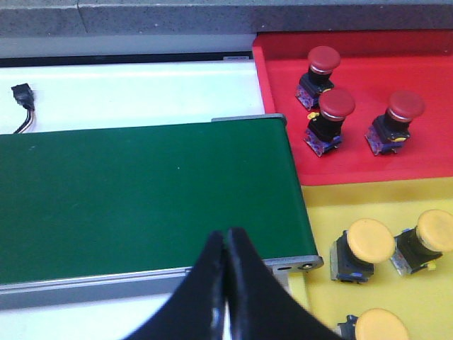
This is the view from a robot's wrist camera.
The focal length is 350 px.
What distance lies between the yellow-capped button at column 370, row 240 and the tips of the gripper? Use a full sentence. -> The separation between the fingertips and the yellow-capped button at column 370, row 240 measures 20.6 cm.
the red button at column 324, row 58 relative to the jaws, all three axes please
Use a full sentence. -> In the end effector's own frame, reaching the red button at column 324, row 58 takes a move of 11.1 cm to the right, 4.0 cm up and 32.8 cm forward.
if the hand moves 40 cm straight ahead, does it still fall short of the yellow tray at column 419, row 297 -> no
Before approaching the yellow tray at column 419, row 297, how far must I move horizontally and vertically to be lined up? Use a full sentence. -> The horizontal and vertical correction to target the yellow tray at column 419, row 297 is 18.0 cm to the right and 16.6 cm down.
